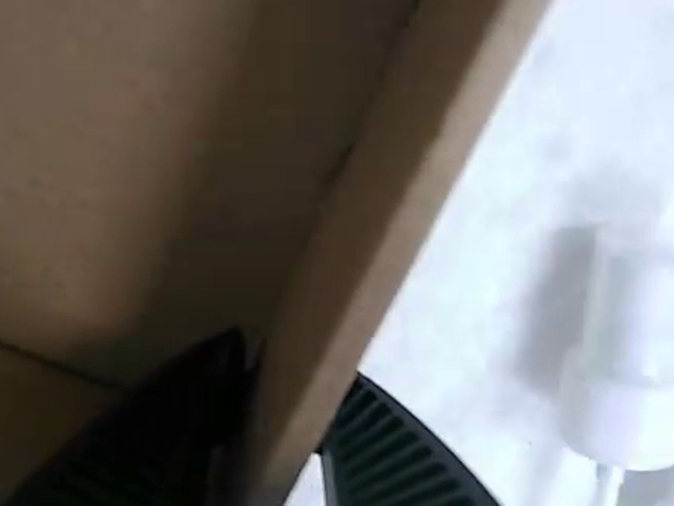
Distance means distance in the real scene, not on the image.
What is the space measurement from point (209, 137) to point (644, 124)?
8.7 centimetres

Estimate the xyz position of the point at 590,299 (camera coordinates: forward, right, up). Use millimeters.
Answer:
(144, 52, -10)

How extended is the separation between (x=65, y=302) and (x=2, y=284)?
13 mm

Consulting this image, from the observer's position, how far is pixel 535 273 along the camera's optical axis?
15.1cm

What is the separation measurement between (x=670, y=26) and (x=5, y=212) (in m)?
0.14

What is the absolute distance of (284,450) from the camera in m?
0.10

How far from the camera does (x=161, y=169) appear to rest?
13.4 centimetres

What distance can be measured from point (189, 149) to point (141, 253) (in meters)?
0.02

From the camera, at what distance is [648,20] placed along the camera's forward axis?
0.14m

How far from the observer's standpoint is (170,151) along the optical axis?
0.435 ft

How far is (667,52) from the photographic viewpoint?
140 mm

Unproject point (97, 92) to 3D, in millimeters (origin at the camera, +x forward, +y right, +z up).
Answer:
(129, -45, 30)

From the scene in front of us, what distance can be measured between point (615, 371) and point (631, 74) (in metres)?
0.06

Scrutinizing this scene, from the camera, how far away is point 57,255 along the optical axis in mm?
139

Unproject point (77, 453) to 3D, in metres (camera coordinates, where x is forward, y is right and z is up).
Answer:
(0.098, -0.038, -0.029)

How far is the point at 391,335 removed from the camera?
152 millimetres

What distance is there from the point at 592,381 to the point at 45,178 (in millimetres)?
115

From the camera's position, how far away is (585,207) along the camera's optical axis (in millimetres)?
146
